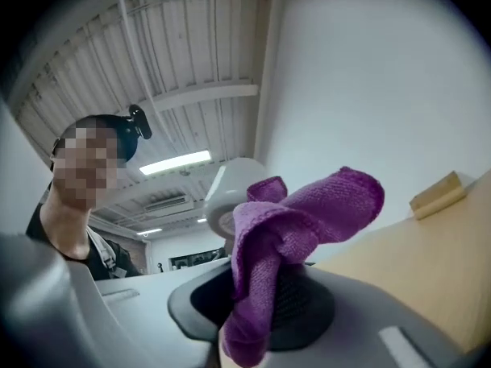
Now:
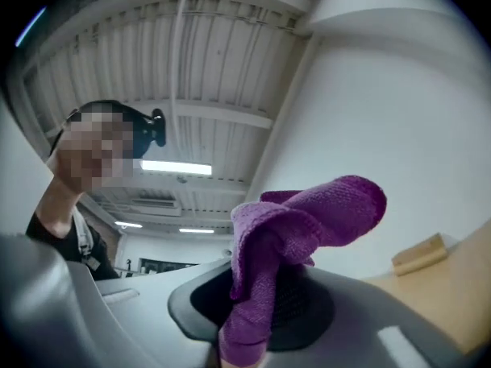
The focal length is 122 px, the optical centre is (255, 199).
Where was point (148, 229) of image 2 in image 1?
[168, 229]
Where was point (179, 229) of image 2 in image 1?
[197, 221]
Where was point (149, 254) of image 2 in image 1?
[176, 252]
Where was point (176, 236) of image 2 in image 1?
[196, 228]
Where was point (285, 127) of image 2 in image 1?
[272, 89]
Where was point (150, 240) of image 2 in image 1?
[174, 238]
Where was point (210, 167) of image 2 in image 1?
[208, 152]
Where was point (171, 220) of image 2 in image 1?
[187, 214]
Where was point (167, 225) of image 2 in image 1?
[185, 221]
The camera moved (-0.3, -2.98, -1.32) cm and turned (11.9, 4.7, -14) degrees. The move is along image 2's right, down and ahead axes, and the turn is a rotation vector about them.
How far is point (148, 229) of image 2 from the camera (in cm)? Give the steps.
Match in image 1: (168, 229)
Lens distortion: too large to triangulate
Depth by eye ≈ 384.5 cm
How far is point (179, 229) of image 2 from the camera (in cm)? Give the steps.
Match in image 1: (197, 221)
Lens distortion: too large to triangulate
Depth by eye ≈ 422.0 cm
